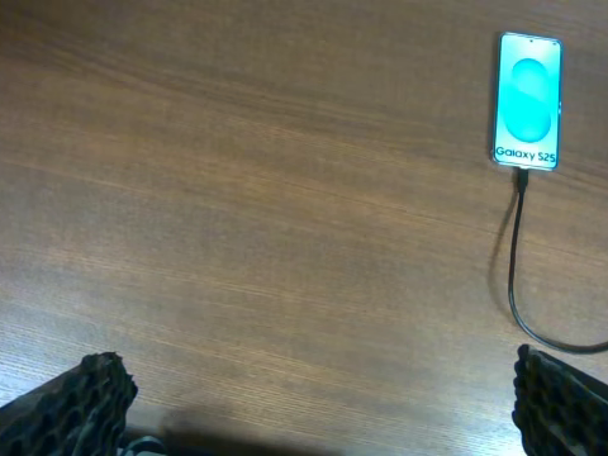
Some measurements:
depth reading for the point at (256, 24): 17 inches
the point at (101, 378) depth from viewpoint: 4 inches
the point at (185, 375) to the point at (101, 378) straight line: 12 inches
